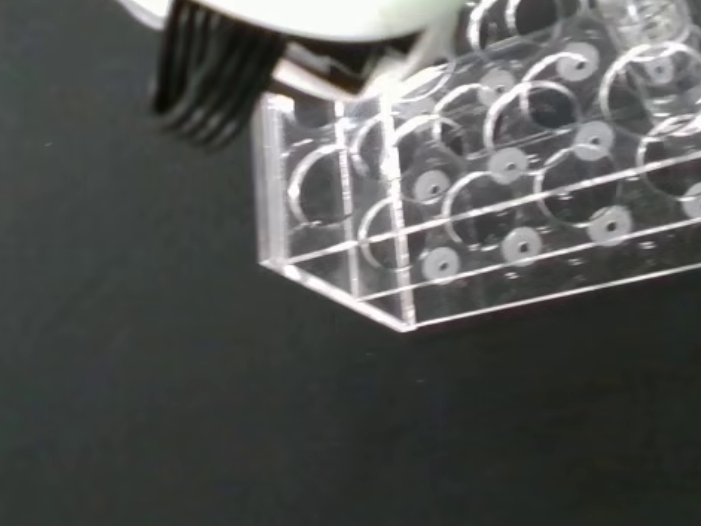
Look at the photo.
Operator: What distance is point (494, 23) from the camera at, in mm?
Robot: 267mm.
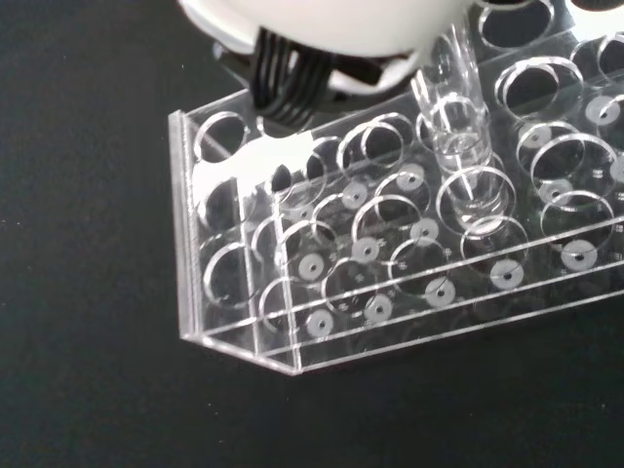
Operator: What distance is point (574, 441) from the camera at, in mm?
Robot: 187mm.
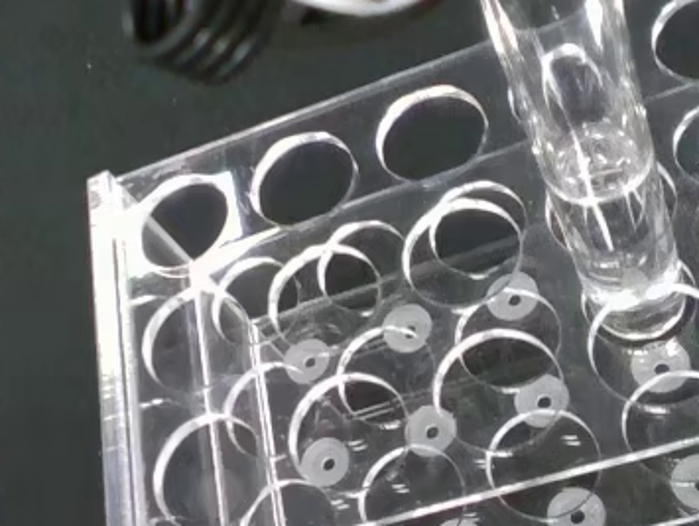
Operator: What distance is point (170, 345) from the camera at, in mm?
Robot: 219mm.
